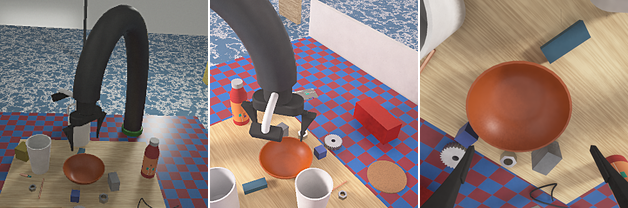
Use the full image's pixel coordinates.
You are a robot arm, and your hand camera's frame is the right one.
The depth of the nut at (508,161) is 312 millimeters.
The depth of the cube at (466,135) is 259 millimeters.
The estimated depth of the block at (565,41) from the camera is 207 millimeters.
